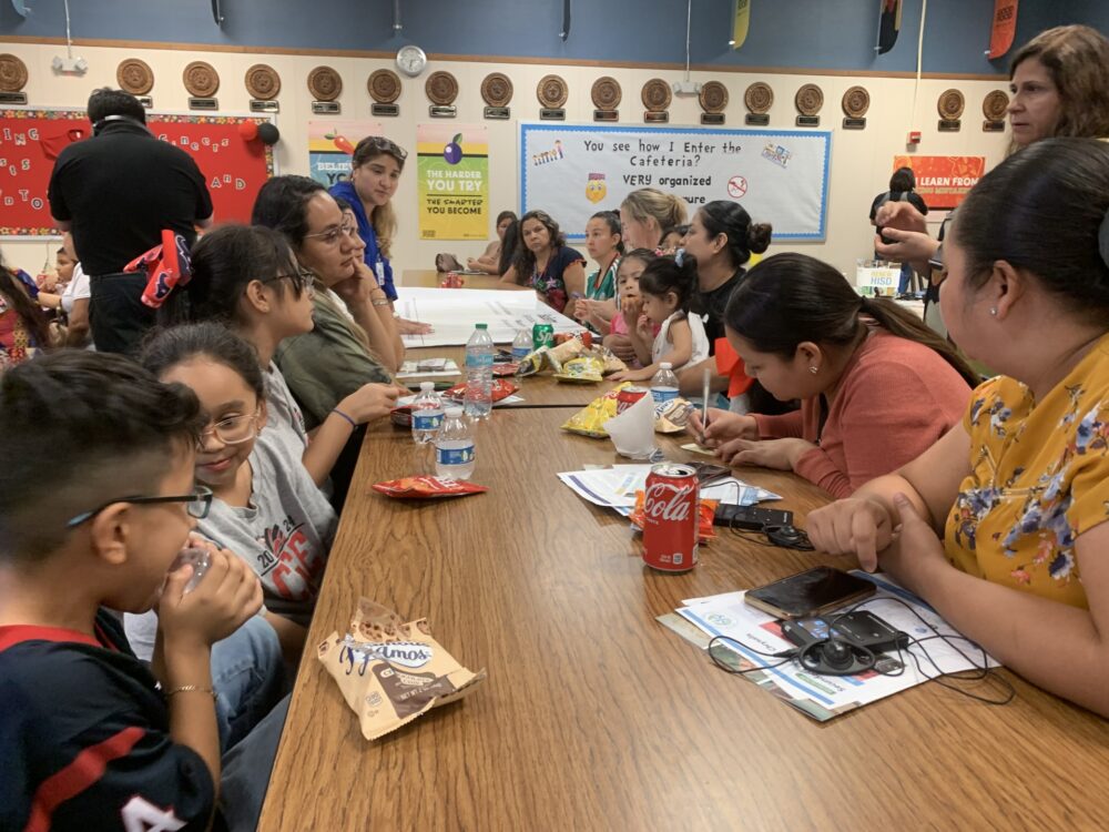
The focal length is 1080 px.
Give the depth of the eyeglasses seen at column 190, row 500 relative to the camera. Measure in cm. 96.2 centimetres
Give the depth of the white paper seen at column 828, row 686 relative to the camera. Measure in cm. 96.4 centimetres
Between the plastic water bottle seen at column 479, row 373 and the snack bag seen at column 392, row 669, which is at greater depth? the plastic water bottle
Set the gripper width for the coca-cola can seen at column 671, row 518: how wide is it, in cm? 5.8 centimetres
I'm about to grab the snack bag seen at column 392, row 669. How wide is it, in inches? 5.5 inches
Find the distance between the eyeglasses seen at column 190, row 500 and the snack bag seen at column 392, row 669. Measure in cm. 23.4 centimetres
